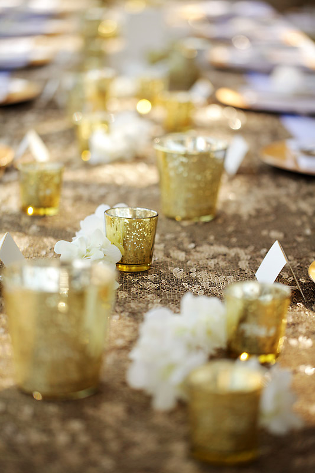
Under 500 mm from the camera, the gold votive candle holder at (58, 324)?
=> No.
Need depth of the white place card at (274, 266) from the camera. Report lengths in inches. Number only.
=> 34.7
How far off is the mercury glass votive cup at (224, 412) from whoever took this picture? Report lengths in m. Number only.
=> 0.610
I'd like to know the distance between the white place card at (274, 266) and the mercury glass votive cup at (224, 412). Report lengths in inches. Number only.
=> 11.5
